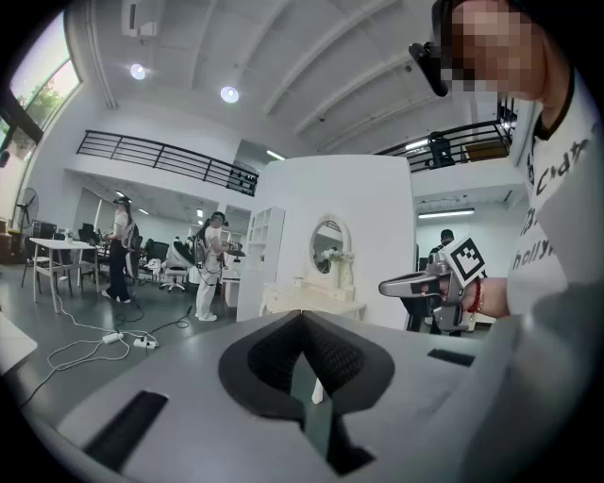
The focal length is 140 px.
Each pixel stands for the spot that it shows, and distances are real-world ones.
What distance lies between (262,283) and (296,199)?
1.463 meters

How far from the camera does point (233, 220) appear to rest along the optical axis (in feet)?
15.800

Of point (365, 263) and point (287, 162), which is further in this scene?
point (287, 162)

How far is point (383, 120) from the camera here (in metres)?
3.564

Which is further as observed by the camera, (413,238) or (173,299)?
(173,299)

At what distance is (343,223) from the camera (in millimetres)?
1438

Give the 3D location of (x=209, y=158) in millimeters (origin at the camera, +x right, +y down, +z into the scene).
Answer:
(-2749, -2518, 3555)

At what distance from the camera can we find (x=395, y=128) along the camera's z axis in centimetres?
366.9

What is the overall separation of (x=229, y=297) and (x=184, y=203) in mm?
3583

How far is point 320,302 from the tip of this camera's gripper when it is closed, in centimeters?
105.9

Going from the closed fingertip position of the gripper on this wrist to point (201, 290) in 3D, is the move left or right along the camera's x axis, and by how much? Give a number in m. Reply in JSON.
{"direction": "left", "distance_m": 1.377}

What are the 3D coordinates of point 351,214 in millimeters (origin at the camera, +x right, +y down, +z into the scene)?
(537, -282, 1419)

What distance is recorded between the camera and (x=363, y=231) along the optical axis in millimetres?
1279

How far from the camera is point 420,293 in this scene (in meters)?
0.185

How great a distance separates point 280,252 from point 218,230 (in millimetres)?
1019

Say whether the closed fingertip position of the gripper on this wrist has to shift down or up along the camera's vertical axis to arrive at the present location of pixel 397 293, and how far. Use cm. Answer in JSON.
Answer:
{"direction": "down", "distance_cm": 3.9}

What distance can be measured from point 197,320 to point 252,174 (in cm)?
443.0

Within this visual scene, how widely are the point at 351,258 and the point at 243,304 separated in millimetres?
1699

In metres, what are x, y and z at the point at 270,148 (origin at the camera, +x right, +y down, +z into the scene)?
(-1.073, -3.420, 4.642)

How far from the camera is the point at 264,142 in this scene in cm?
450.3

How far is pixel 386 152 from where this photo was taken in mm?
4155

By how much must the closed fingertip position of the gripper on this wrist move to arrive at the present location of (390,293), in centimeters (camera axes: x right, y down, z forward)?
(15.6, 4.2, 11.6)

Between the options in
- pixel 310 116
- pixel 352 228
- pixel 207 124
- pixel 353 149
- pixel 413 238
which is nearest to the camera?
pixel 413 238

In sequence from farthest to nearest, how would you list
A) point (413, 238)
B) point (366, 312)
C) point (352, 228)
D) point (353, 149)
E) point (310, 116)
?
point (353, 149), point (310, 116), point (352, 228), point (366, 312), point (413, 238)

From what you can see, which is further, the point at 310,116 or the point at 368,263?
the point at 310,116

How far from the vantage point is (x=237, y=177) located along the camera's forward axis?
421.1 centimetres

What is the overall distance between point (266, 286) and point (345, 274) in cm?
84.6
